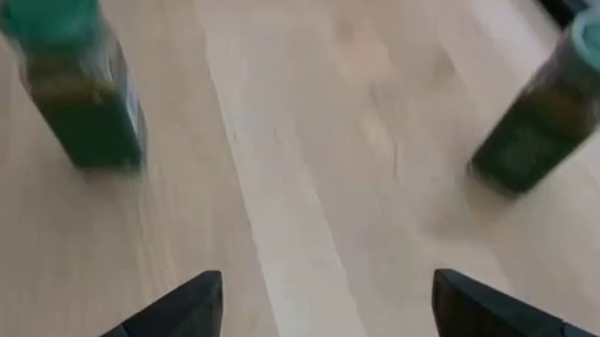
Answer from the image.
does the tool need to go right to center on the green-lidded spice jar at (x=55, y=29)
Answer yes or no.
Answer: No.
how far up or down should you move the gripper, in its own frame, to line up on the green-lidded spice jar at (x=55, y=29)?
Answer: Up by 6.6 centimeters.
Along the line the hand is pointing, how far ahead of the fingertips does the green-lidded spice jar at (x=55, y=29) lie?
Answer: Approximately 9.9 centimeters.
